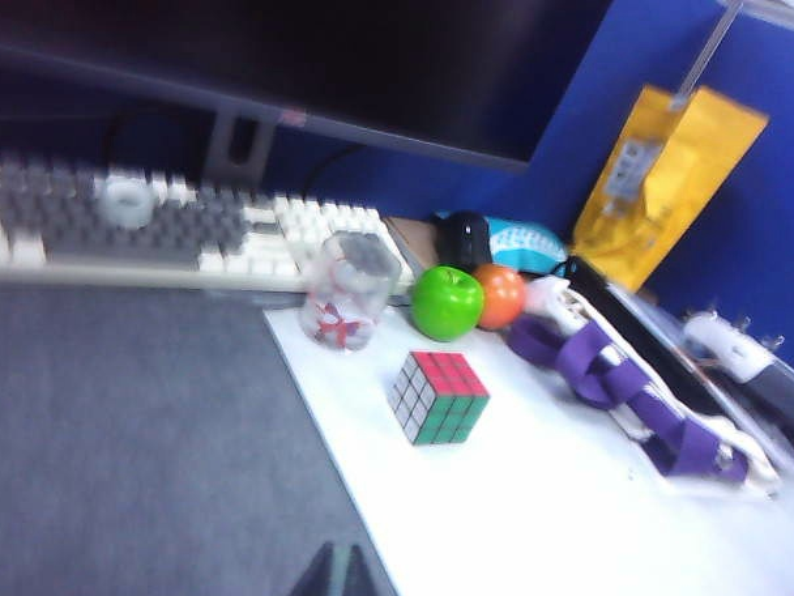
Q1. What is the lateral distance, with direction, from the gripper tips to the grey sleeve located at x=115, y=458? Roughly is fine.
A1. 0.17 meters to the left

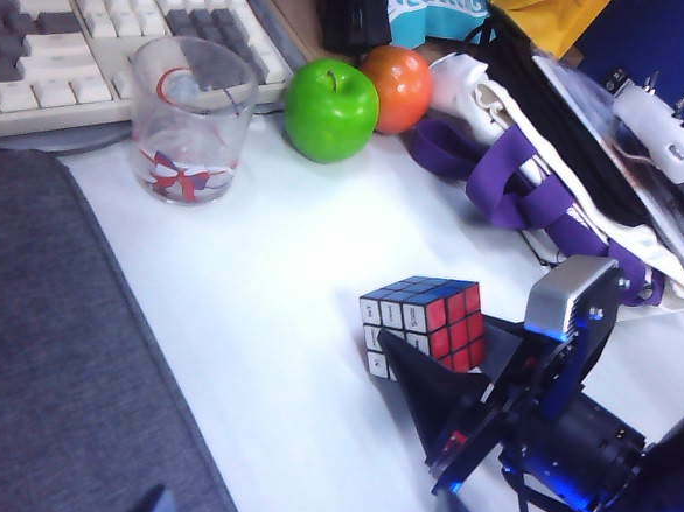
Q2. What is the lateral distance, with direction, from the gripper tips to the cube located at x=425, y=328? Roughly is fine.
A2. 0.05 meters to the right

